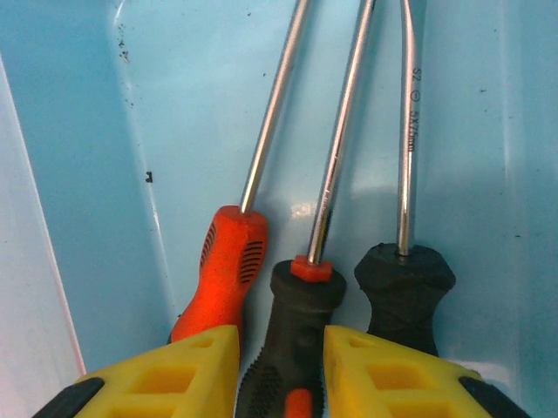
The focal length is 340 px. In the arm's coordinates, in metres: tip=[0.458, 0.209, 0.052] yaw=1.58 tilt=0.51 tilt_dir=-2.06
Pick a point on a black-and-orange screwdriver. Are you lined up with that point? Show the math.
Black-and-orange screwdriver: at (282, 382)
Spot straight below the gripper: (296, 323)
Error right in the image ≈ -0.003 m
Error up in the image ≈ -0.019 m
Image right, in the arm's axes = (cos(yaw), sin(yaw)) = (cos(1.58), sin(1.58)) = (-0.009, 1.000)
Image up, in the arm's axes = (-sin(yaw), cos(yaw)) = (-1.000, -0.009)
Move = error right · image right + error up · image up = -0.003 · (-0.009, 1.000) + (-0.019) · (-1.000, -0.009) = (0.019, -0.003) m
Target = tip + move = (0.458, 0.209) + (0.019, -0.003) = (0.477, 0.206) m
Distance to move = √(0.019² + (-0.003)²) = 0.019 m
Lined up (within 0.02 m)? 0.019 < 0.02, so yes
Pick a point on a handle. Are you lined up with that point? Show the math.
Handle: at (235, 244)
Spot straight below the gripper: (296, 323)
Error right in the image ≈ -0.025 m
Error up in the image ≈ 0.019 m
Image right, in the arm's axes = (cos(yaw), sin(yaw)) = (cos(1.58), sin(1.58)) = (-0.009, 1.000)
Image up, in the arm's axes = (-sin(yaw), cos(yaw)) = (-1.000, -0.009)
Move = error right · image right + error up · image up = -0.025 · (-0.009, 1.000) + 0.019 · (-1.000, -0.009) = (-0.019, -0.025) m
Target = tip + move = (0.458, 0.209) + (-0.019, -0.025) = (0.439, 0.184) m
Distance to move = √((-0.019)² + (-0.025)²) = 0.031 m
Lined up (within 0.02 m)? 0.031 ≥ 0.02, so no
